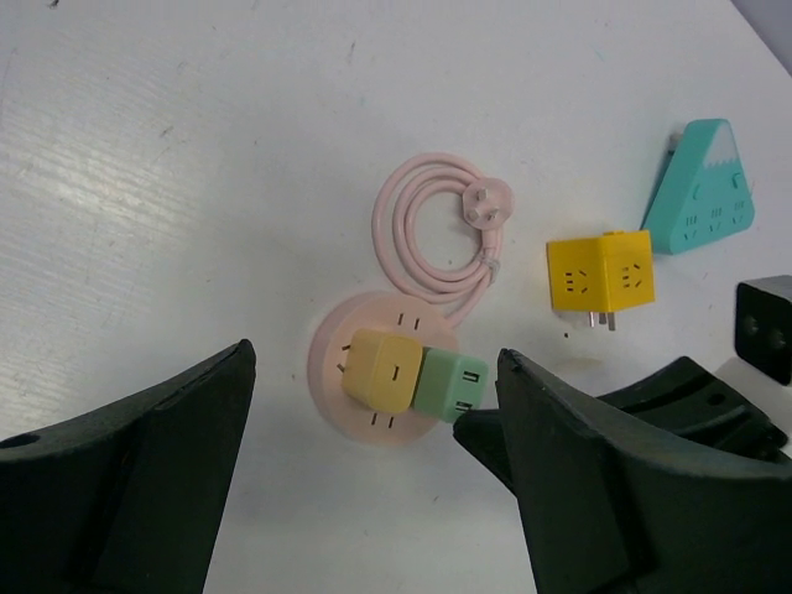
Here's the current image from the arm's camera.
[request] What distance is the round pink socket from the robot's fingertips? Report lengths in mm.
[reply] roughly 165 millimetres
